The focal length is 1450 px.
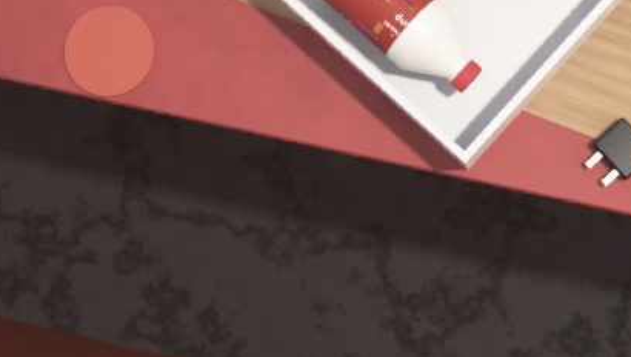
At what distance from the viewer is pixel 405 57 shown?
4.251ft

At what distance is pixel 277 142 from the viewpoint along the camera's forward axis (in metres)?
2.055

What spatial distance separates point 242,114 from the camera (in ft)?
4.534

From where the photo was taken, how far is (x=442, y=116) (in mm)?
1351

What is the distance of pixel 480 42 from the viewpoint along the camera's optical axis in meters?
1.351

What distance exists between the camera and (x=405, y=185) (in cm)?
202.5

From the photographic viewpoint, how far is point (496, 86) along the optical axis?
1346 millimetres

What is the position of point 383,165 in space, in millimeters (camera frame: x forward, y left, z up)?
(2031, -96, 18)

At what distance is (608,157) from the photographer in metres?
1.312

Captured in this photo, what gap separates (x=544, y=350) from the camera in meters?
1.982
